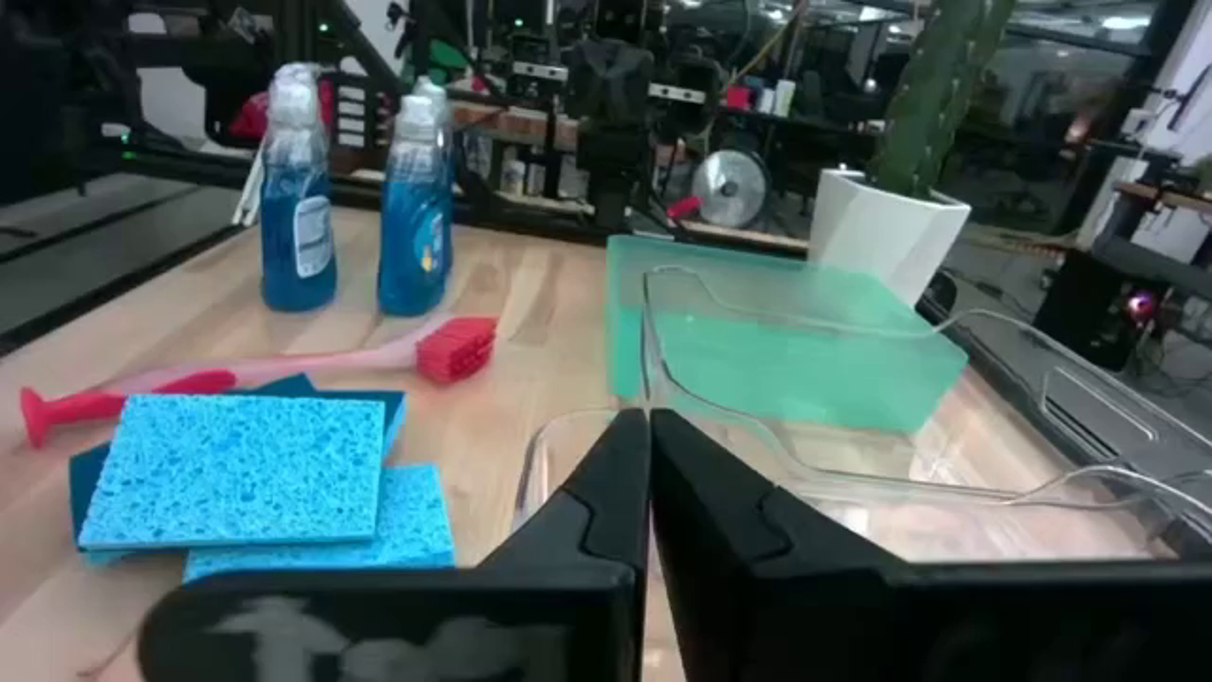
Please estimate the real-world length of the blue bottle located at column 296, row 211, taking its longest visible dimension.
176 mm

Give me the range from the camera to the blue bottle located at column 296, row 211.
440 mm

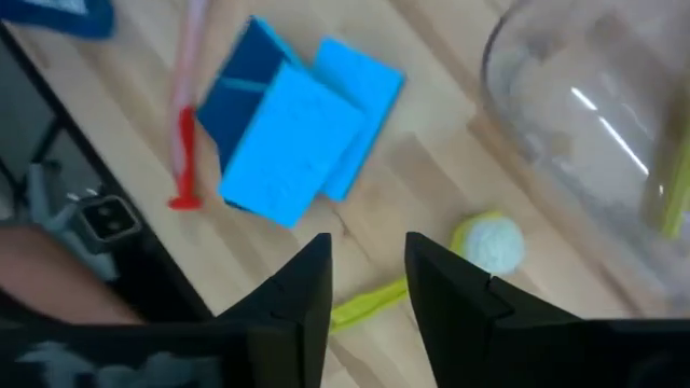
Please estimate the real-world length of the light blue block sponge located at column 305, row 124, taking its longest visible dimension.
103 mm

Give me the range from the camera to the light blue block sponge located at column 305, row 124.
233 mm

